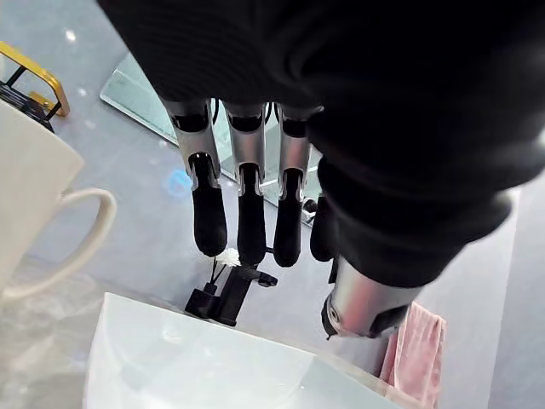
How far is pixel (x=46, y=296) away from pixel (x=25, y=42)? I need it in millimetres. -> Just about 424 mm.
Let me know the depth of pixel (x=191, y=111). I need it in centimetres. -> Close to 8.5 cm.
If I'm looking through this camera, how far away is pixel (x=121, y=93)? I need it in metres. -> Approximately 0.470 m.
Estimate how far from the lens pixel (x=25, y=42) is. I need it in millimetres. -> It's roughly 401 mm from the lens.
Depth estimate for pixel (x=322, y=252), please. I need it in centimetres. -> Depth: 15.4 cm.
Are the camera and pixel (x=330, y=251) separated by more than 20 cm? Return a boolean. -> false
